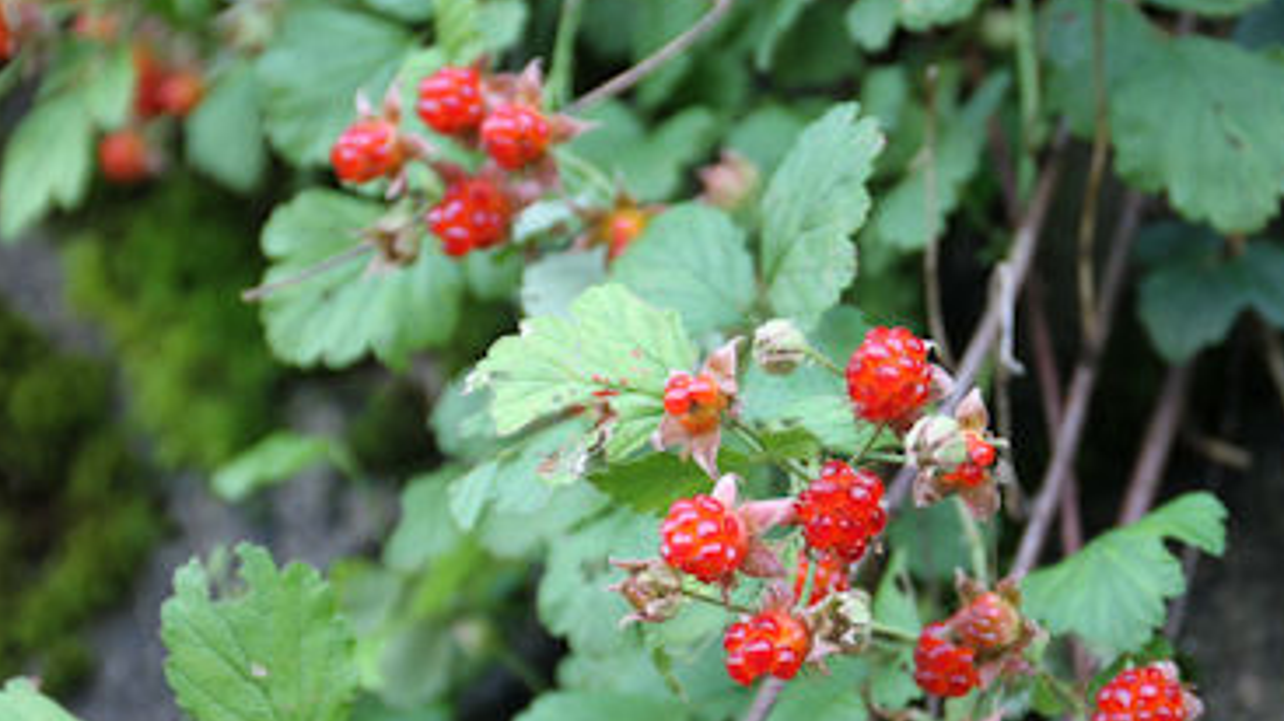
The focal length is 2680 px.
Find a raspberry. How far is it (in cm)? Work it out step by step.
Pixel: (841, 512)
Edge pixels: (830, 554), (855, 470)
Apparent size = sqrt((855 - 830)**2 + (554 - 470)**2) = 88 px
Real size ~ 1.1 cm
Depth = focal length * real size / apparent size = 2680 * 1.1 / 88 = 33.5 cm
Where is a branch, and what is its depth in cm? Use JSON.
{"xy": [683, 36], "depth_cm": 42.4}
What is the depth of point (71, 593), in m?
0.543
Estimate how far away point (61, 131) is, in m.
0.517
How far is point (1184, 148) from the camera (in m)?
0.424
